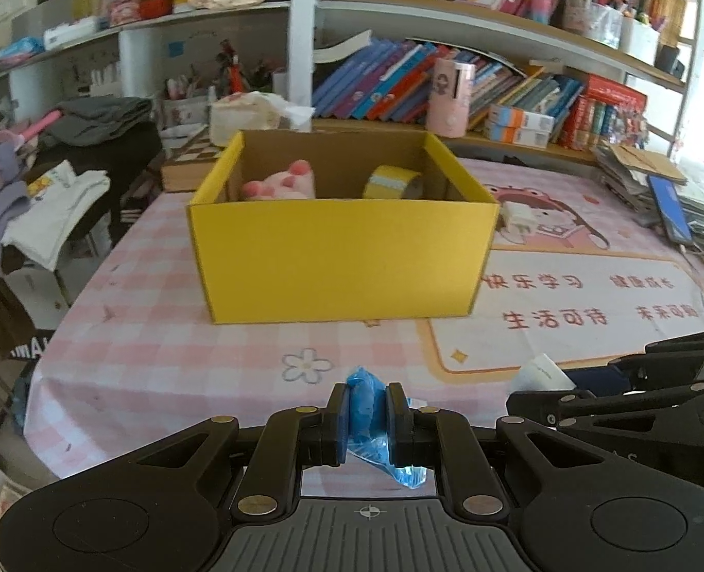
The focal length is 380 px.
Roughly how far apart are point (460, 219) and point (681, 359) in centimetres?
19.3

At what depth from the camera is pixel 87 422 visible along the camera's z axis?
29.7 centimetres

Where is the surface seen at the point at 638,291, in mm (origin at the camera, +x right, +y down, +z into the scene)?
(381, 4, 409)

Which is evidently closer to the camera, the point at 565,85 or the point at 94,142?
the point at 94,142

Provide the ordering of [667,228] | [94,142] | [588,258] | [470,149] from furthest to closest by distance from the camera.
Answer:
1. [470,149]
2. [94,142]
3. [667,228]
4. [588,258]

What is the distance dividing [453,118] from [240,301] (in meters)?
0.61

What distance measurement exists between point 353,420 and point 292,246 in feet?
0.61

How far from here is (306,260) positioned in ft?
0.98

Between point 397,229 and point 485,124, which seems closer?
point 397,229

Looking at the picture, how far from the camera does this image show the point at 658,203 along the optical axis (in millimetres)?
554

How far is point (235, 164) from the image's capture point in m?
0.40

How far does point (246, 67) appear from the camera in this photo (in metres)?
0.85

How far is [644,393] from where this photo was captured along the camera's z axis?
0.11m

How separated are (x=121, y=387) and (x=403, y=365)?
23.7 centimetres

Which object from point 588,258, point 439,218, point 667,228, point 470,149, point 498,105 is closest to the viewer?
point 439,218

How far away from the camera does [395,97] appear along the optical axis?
0.76 metres

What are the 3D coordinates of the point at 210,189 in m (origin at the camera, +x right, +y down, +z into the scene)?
(-0.120, -0.081, 0.302)

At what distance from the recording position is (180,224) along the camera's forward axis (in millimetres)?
480

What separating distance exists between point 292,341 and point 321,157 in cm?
24.4

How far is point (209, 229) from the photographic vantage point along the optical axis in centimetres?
27.4

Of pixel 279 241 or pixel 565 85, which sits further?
pixel 565 85

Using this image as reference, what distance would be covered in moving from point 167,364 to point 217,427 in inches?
9.42

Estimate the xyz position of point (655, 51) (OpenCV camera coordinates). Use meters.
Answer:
(0.707, -0.573, 0.564)
